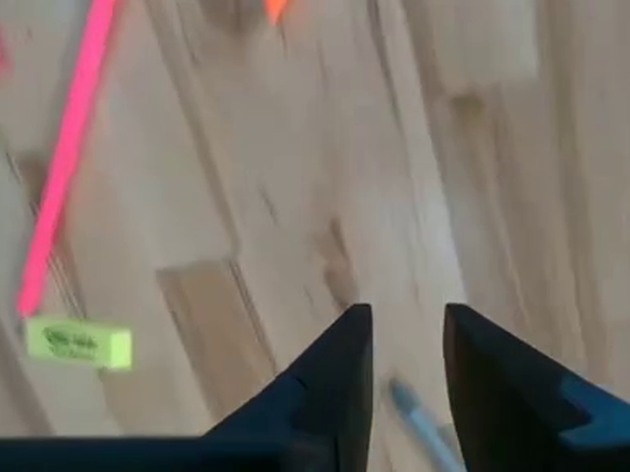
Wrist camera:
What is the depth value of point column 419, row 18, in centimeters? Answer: 18.9 cm
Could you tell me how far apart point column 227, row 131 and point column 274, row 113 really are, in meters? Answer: 0.021 m
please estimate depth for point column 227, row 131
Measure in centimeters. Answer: 21.6 cm
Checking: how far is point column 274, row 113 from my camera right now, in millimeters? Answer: 210 mm
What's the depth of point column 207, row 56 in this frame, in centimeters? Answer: 20.9 cm
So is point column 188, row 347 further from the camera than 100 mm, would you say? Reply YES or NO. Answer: YES
